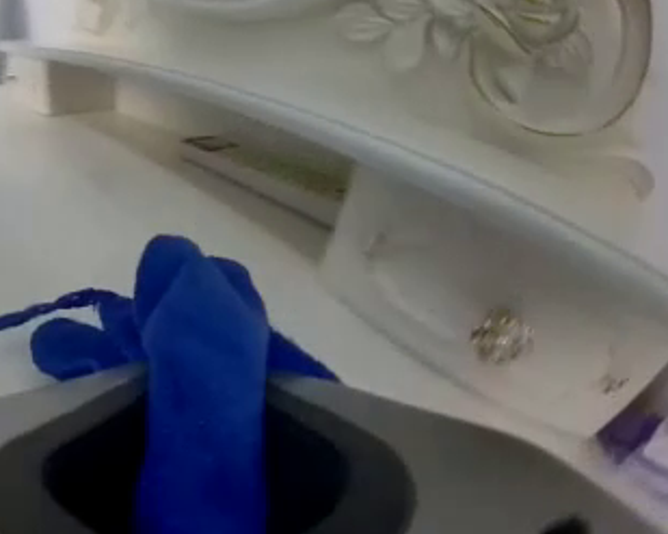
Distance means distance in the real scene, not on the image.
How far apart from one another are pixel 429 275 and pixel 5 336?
18.9cm

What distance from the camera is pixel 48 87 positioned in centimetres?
24.2

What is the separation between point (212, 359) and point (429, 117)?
21.9 cm

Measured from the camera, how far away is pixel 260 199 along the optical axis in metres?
0.255

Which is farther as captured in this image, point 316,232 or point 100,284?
point 316,232

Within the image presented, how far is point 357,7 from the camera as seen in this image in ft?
0.678

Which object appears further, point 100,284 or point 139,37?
point 139,37

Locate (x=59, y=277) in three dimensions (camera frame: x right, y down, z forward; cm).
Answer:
(-13.5, 1.2, 12.7)

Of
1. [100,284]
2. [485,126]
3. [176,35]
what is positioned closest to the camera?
[100,284]

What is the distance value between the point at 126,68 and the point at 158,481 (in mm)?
258

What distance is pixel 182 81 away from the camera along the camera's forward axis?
0.166m

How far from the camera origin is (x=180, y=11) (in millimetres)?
246

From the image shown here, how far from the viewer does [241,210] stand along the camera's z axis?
0.235 m

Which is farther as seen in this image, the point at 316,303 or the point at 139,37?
the point at 139,37

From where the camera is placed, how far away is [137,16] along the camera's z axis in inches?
10.61

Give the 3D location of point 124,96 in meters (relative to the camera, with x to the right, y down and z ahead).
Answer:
(-0.261, -0.223, 0.323)

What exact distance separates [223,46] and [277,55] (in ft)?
0.210

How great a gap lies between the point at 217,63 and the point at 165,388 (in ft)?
1.004

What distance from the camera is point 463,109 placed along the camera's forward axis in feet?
0.715

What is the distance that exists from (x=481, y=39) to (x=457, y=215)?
140mm

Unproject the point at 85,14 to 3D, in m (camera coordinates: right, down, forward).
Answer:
(-0.333, -0.370, 0.285)

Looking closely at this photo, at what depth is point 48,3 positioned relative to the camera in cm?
34.1

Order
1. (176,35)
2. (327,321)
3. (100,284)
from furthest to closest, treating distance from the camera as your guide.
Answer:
(176,35) > (327,321) > (100,284)
